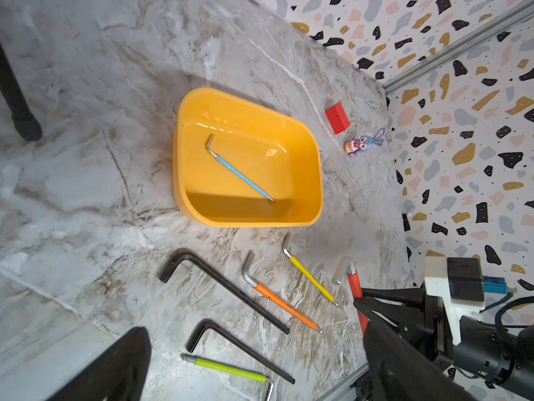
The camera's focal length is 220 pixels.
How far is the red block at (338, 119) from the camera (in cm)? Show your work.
Physical span ≈ 5.7 cm
Edges: (333, 107), (343, 131)
Span in pixels = √((343 - 333)² + (131 - 107)²) = 26 px
Distance from the camera = focal length · physical span / span in pixels = 220 · 5.7 / 26 = 48.2 cm
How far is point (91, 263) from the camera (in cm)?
24.0
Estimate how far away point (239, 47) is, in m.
0.395
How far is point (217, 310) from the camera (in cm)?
31.4
